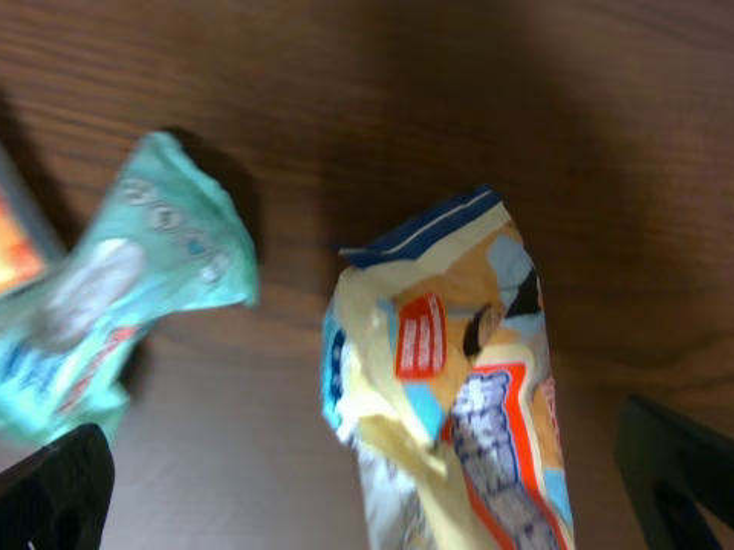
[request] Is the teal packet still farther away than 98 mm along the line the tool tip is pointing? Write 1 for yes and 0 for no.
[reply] 0
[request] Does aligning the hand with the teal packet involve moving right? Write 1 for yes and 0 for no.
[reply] 0
